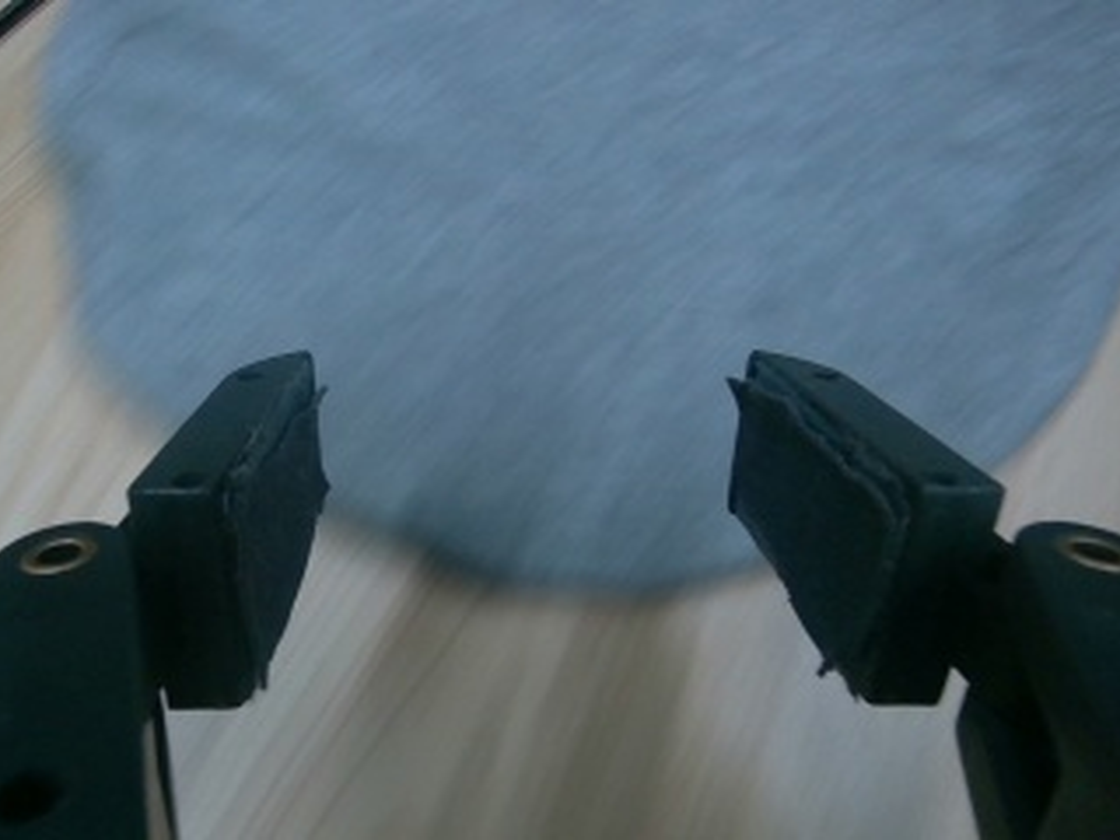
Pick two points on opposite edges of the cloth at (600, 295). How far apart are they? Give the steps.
True size ≈ 21.1 cm
Edges: (78, 295), (1118, 295)
Size in the image = 1118 - 78 = 1040 px
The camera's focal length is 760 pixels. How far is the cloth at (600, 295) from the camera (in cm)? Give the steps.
Distance = focal length * true size / size in the image = 760 * 21.1 / 1040 = 15.4 cm
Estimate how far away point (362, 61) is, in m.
0.188
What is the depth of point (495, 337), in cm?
14.9
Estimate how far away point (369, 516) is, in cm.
13.3
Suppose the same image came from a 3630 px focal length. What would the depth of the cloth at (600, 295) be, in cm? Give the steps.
Distance = focal length * true size / size in the image = 3630 * 21.1 / 1040 = 73.6 cm
